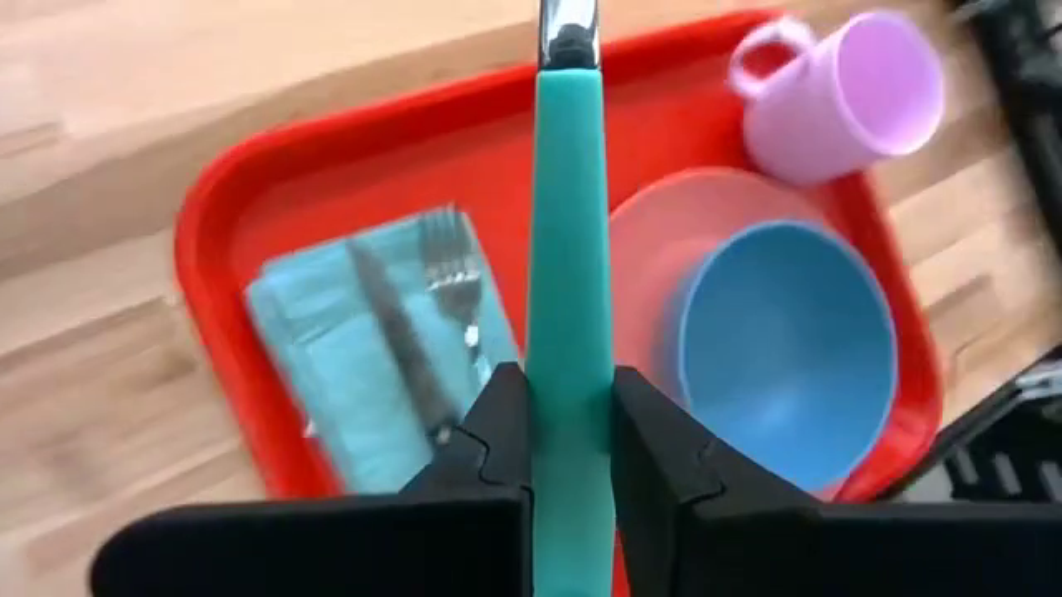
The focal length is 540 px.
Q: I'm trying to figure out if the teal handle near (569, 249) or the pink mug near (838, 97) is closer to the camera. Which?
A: The teal handle, I think.
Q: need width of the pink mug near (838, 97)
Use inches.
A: Around 3.2 in across.
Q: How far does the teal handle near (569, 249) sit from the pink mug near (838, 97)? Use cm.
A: The distance is about 28.0 cm.
